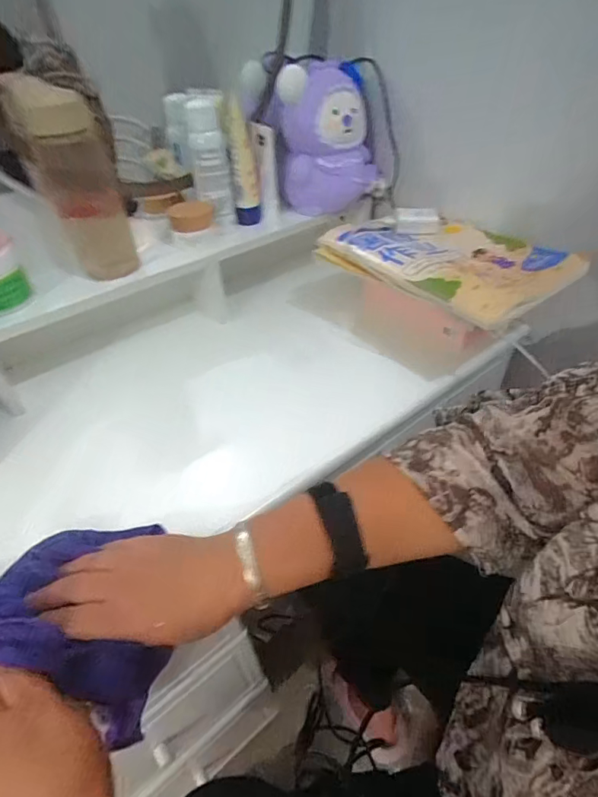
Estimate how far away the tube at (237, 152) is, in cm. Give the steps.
Edges: (230, 93), (252, 226)
Physical size ~ 17.5 cm
Size in the image = sqrt((252 - 230)**2 + (226 - 93)**2) = 135 px
Focal length ~ 430 px
Depth = focal length * physical size / size in the image = 430 * 17.5 / 135 = 55.7 cm
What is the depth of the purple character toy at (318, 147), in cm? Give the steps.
Edges: (308, 59), (337, 214)
Physical size ~ 21.6 cm
Size in the image = sqrt((337 - 308)**2 + (214 - 59)**2) = 158 px
Depth = focal length * physical size / size in the image = 430 * 21.6 / 158 = 58.8 cm
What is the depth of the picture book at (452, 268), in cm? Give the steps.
Edges: (323, 235), (551, 298)
Physical size ~ 28.5 cm
Size in the image = sqrt((551 - 323)**2 + (298 - 235)**2) = 237 px
Depth = focal length * physical size / size in the image = 430 * 28.5 / 237 = 51.7 cm
